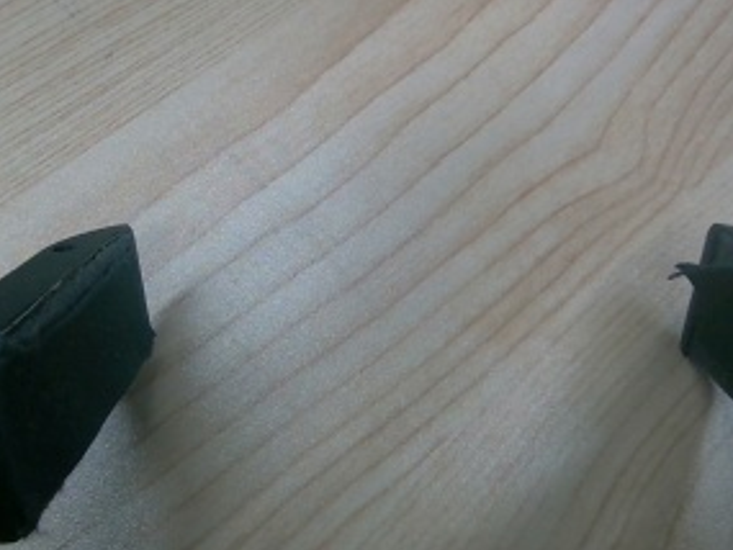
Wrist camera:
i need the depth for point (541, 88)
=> approx. 11.6 cm
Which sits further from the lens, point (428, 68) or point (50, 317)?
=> point (428, 68)
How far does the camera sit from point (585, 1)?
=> approx. 12.5 cm
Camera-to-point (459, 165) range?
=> approx. 11.0 cm
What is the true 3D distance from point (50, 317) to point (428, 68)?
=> approx. 8.8 cm
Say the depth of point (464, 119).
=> approx. 11.4 cm
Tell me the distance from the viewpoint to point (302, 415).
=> approx. 9.4 cm
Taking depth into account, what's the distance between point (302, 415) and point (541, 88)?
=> approx. 8.2 cm
